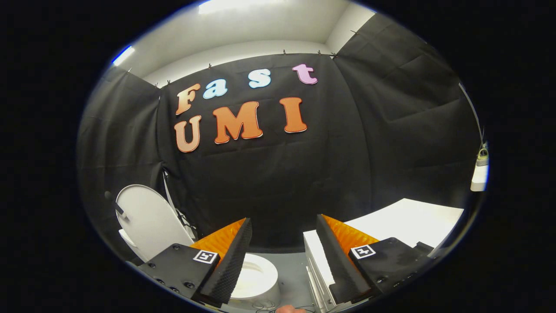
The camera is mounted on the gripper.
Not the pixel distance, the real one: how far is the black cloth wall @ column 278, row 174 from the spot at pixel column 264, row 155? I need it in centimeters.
~17.0 centimeters

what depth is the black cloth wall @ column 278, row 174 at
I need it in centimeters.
~95.1 centimeters

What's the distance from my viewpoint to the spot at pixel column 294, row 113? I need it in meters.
~0.946 meters

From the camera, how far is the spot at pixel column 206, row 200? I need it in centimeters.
~101.2 centimeters

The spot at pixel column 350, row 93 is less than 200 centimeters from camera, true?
yes

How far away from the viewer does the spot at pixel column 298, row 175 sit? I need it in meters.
~0.941 meters

